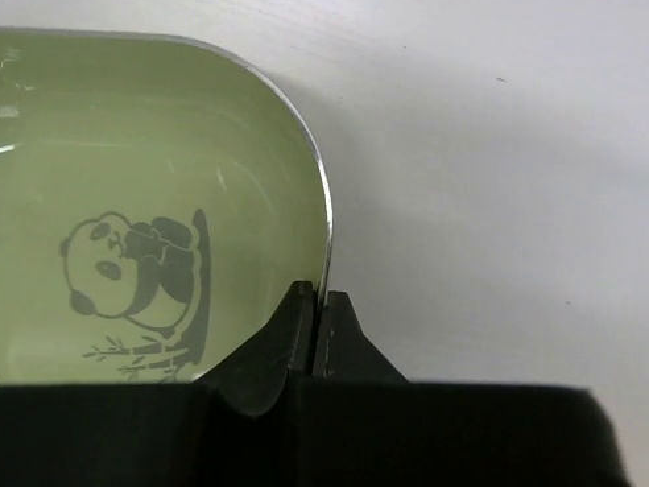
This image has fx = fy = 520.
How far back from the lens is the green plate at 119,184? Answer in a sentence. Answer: It's 169 mm away.
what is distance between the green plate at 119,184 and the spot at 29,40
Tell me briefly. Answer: About 49 mm apart.
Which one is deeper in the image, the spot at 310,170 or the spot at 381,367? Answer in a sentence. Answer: The spot at 310,170, it's more distant.
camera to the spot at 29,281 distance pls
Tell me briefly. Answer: Around 172 mm.
